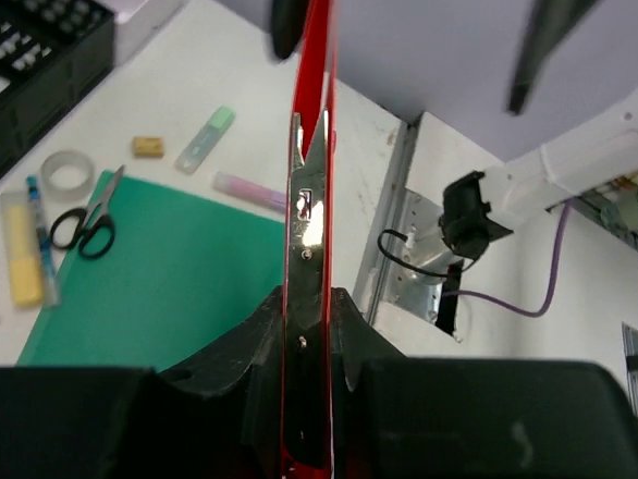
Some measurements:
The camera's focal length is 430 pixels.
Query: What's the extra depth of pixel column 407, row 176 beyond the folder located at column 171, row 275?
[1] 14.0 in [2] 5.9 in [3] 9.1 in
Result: [3] 9.1 in
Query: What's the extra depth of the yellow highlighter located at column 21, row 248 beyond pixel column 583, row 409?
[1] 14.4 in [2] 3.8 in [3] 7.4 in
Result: [1] 14.4 in
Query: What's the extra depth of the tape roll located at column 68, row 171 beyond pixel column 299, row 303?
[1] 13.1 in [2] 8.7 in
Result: [1] 13.1 in
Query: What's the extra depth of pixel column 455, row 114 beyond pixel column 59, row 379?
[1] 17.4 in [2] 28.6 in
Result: [2] 28.6 in
